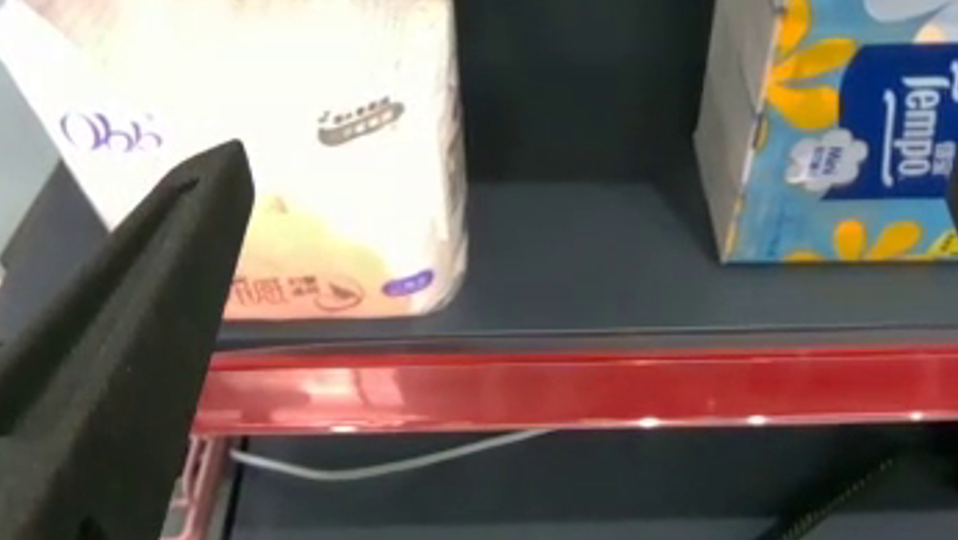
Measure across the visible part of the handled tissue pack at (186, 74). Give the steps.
Physical size ≈ 15.9 cm
Edges: (15, 78), (456, 70)
Size in pixels = √((456 − 15)² + (78 − 70)²) = 441 px
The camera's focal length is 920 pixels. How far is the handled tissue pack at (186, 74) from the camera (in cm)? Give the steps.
Distance = focal length × physical size / size in pixels = 920 × 15.9 / 441 = 33.2 cm
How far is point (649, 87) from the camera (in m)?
0.535
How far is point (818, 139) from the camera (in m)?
0.382
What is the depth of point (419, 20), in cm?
32.5
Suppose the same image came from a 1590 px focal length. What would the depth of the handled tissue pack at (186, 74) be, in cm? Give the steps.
Distance = focal length × physical size / size in pixels = 1590 × 15.9 / 441 = 57.3 cm
